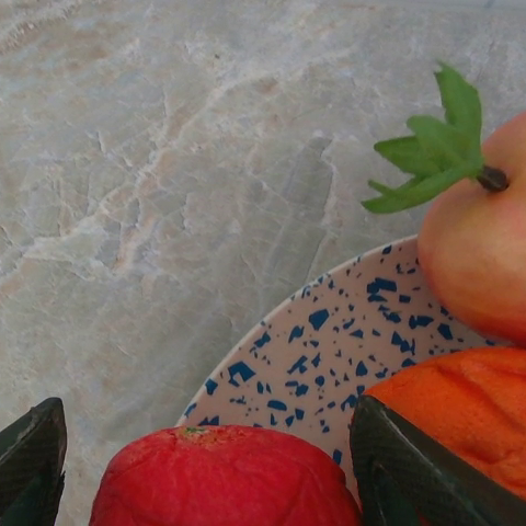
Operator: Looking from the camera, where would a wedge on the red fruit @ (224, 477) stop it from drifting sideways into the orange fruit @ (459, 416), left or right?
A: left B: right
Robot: B: right
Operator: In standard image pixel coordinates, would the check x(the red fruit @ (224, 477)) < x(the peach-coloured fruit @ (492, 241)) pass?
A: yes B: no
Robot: A: yes
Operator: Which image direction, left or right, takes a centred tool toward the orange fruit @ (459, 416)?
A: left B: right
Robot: B: right
